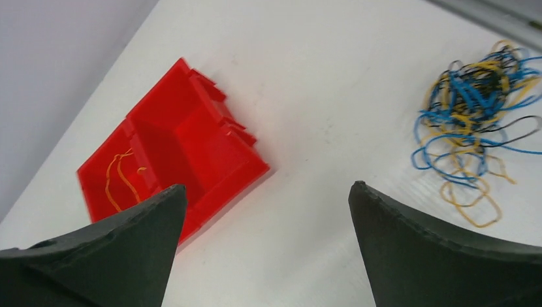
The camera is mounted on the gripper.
Q: What distance separates the surface at [470, 23] from the camera? I need it in m. Reply in plain English.
A: Roughly 0.295 m.
Q: What distance separates the surface at [142, 85] from the camera? I need it in m. Reply in plain English.
A: Roughly 0.522 m.
Q: What distance separates the surface at [399, 260] from the camera? I need it in m. Reply in plain English.
A: Roughly 0.094 m.
